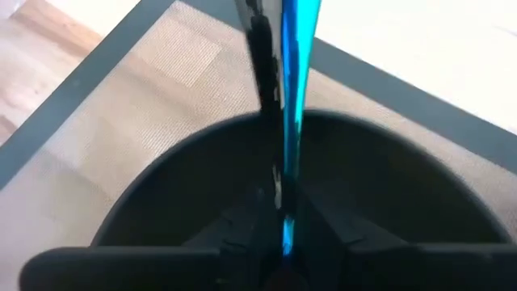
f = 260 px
**If I add a logo on one half, which half keeps it off the part of the dark bowl at (145, 201), left or right?**
right

**If the dark bowl at (145, 201) were slid straight up to the top edge of the photo, would it still be in the left half?**
yes

